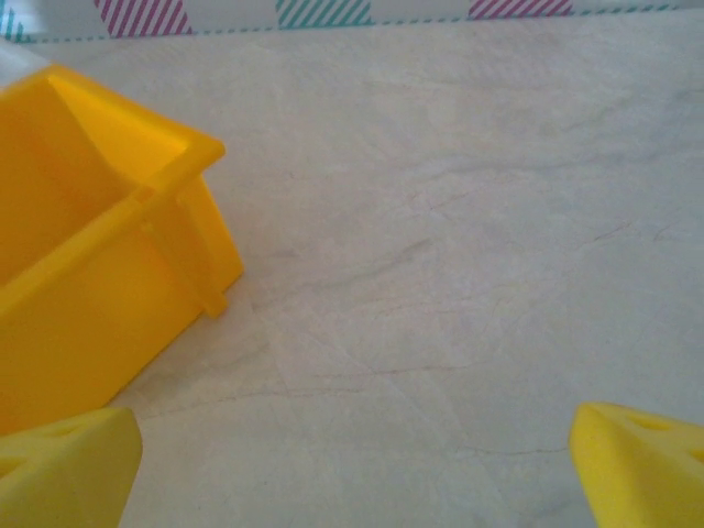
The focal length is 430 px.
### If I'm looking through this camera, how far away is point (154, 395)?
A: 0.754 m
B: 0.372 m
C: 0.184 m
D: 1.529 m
C: 0.184 m

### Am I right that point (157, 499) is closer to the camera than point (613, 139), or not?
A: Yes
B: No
A: Yes

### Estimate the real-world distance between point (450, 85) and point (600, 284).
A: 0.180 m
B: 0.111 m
A: 0.180 m

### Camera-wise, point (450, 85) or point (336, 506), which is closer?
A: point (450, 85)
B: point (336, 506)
B: point (336, 506)

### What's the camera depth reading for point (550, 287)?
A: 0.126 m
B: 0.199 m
B: 0.199 m

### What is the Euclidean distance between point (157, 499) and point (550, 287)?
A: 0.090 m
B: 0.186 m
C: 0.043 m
B: 0.186 m

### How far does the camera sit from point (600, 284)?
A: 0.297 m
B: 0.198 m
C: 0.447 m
B: 0.198 m

